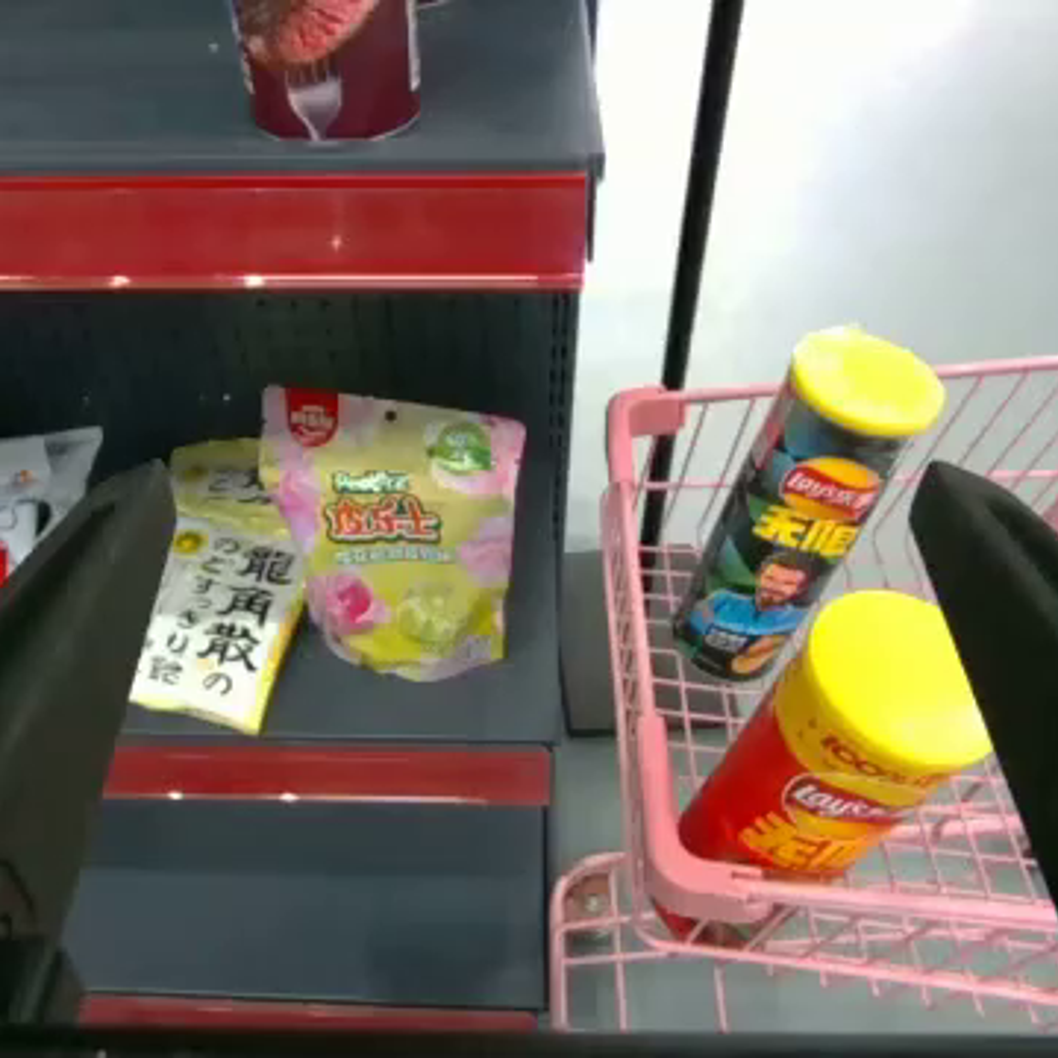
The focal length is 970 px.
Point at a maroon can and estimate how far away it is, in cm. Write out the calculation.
Position in the image: (333, 69)
Opposite edges: (248, 70), (418, 70)
Apparent span = 418 - 248 = 170 px
True span ≈ 5.9 cm
Distance = focal length * true span / apparent span = 970 * 5.9 / 170 = 33.7 cm
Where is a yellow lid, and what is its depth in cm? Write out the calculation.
Position in the image: (868, 383)
Opposite edges: (798, 350), (935, 419)
Apparent span = sqrt((935 - 798)^2 + (419 - 350)^2) = 153 px
True span ≈ 6.8 cm
Distance = focal length * true span / apparent span = 970 * 6.8 / 153 = 43.1 cm
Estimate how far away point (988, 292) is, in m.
1.987
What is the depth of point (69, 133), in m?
0.360
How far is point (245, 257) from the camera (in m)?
0.352
